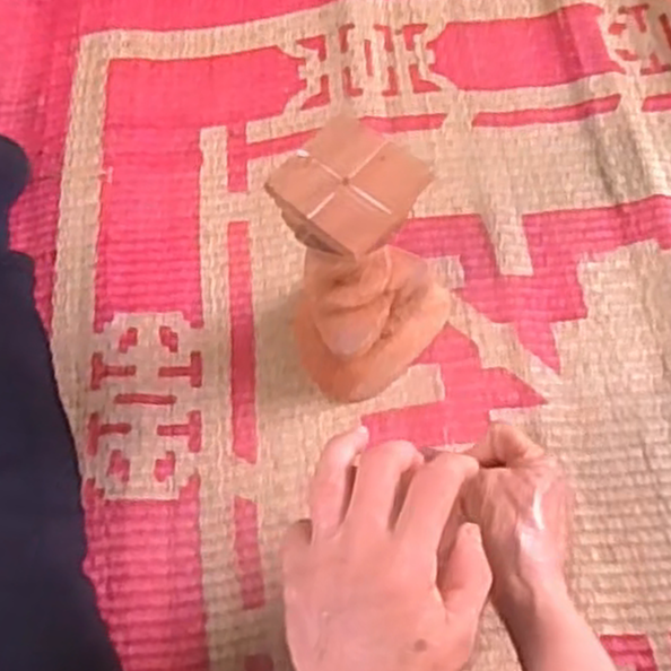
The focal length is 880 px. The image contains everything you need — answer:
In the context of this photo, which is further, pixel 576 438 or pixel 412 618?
pixel 576 438

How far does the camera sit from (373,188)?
1.736 feet

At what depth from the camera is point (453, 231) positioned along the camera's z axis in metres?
0.706

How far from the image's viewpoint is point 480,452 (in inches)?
21.41

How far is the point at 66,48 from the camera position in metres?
0.791

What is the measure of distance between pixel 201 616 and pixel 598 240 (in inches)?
16.05

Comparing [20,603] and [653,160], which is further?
[653,160]

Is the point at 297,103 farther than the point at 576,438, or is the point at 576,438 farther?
the point at 297,103

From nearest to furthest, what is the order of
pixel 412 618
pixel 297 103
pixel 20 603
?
pixel 412 618, pixel 20 603, pixel 297 103

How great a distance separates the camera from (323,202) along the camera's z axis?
526mm

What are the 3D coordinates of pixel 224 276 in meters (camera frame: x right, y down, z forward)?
(-0.087, -0.048, 0.698)

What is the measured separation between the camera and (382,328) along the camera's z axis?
63.4cm

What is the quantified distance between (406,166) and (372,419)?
0.201m

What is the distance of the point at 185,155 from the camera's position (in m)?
0.740

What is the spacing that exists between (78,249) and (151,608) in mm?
280

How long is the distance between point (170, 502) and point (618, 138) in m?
0.463

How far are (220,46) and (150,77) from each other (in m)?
0.071

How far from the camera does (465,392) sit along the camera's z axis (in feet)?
2.137

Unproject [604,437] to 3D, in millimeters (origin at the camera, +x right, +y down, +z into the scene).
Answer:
(196, 73, 633)

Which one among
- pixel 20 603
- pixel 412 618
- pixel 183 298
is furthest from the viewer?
pixel 183 298

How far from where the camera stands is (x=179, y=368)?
66.6cm

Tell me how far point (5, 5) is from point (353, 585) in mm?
650

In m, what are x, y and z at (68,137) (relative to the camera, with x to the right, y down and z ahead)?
(-0.227, -0.171, 0.749)
